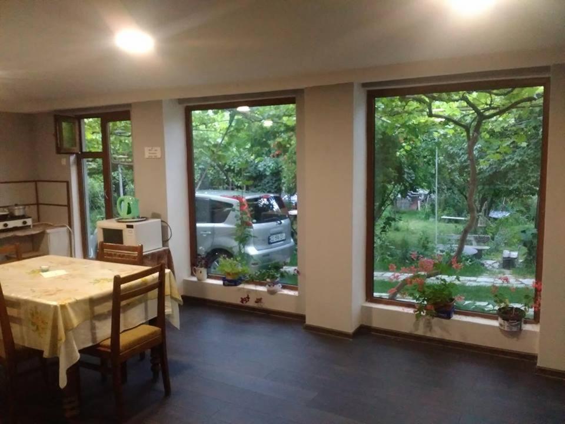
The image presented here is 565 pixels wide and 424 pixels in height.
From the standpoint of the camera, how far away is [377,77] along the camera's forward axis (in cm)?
362

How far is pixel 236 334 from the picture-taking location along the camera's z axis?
13.6ft

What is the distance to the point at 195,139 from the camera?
16.8ft

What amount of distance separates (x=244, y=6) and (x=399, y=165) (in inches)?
90.9

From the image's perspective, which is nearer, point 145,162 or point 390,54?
point 390,54

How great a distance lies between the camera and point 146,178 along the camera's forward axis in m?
5.05

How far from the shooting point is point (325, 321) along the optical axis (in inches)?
163

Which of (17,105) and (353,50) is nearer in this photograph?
(353,50)

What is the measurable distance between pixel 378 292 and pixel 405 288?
0.27 m

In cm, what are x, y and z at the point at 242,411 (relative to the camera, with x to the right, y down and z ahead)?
(-25, 124, 286)

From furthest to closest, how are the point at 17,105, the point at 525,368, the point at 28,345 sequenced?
the point at 17,105 > the point at 525,368 > the point at 28,345

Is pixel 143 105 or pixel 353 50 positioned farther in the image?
pixel 143 105

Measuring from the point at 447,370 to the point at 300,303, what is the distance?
152 cm

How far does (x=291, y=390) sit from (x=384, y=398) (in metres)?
0.62

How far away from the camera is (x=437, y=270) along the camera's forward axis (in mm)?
3898

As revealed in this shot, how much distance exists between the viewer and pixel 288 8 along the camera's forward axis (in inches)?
86.9

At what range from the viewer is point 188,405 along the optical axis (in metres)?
2.94

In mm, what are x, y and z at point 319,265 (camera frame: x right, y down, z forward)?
(329, 482, 4129)

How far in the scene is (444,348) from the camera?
12.4 feet

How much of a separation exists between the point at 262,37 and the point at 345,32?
0.49 meters

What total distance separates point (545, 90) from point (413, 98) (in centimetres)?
99

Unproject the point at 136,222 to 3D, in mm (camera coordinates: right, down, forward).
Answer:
(-1441, 108, 4566)

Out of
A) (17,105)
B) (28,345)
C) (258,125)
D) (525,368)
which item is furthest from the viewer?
(17,105)
